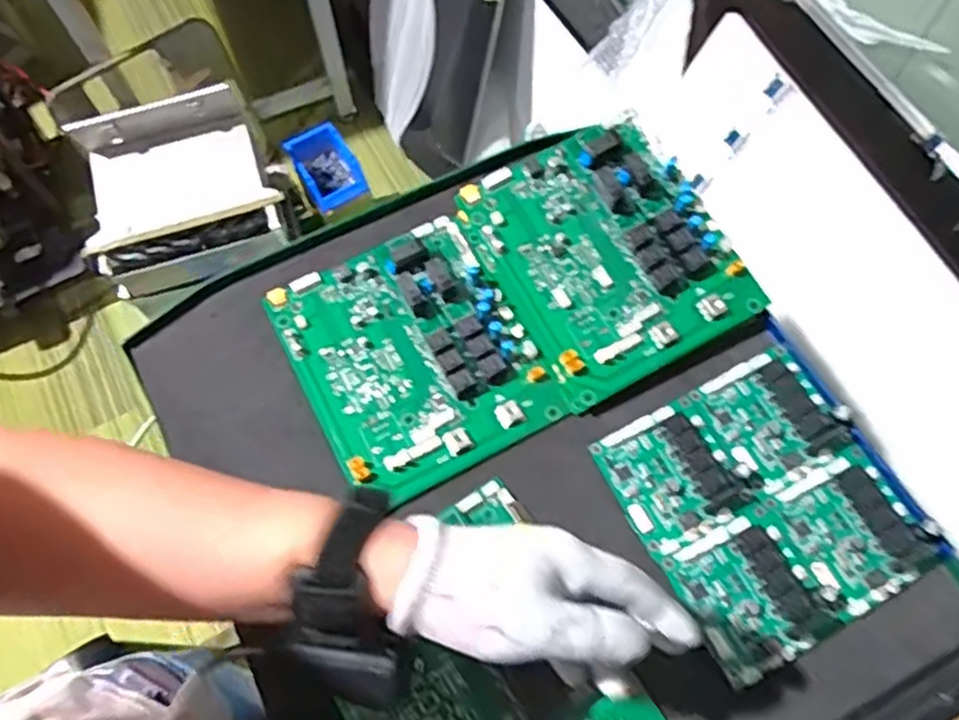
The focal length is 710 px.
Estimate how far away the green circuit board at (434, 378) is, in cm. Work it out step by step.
Edge pixels: (370, 249), (474, 465)
Actual size ≈ 18.8 cm
Size in pixels = √((474 - 370)² + (465 - 249)²) = 240 px
Depth = focal length × actual size / size in pixels = 710 × 18.8 / 240 = 55.6 cm
